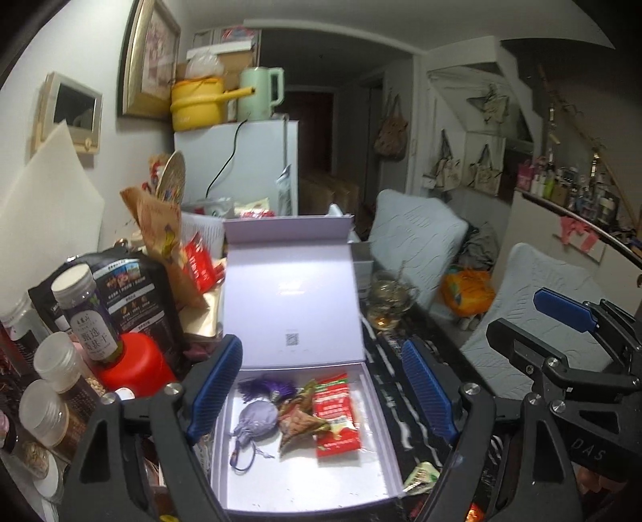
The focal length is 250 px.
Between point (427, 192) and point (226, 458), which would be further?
point (427, 192)

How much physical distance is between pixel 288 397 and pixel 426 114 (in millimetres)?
2088

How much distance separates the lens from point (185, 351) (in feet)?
1.268

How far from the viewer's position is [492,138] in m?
1.764

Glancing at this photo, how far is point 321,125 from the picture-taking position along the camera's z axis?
331.6 centimetres

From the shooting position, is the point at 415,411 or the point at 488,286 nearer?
the point at 415,411

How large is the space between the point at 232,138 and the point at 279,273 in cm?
70.7

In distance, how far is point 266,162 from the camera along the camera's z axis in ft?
2.948

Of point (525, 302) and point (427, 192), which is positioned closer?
point (525, 302)

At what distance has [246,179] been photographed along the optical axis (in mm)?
909

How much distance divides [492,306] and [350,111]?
3336 millimetres

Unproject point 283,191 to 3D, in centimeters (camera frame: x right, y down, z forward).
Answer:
(-9.6, -21.0, 61.8)

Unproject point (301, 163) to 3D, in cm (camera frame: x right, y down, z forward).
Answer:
(-28.7, -167.5, 355.9)

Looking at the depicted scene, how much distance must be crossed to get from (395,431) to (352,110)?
358.4 cm

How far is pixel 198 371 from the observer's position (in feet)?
0.273

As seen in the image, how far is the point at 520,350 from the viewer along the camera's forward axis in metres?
0.086

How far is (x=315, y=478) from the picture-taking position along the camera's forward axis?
0.241m
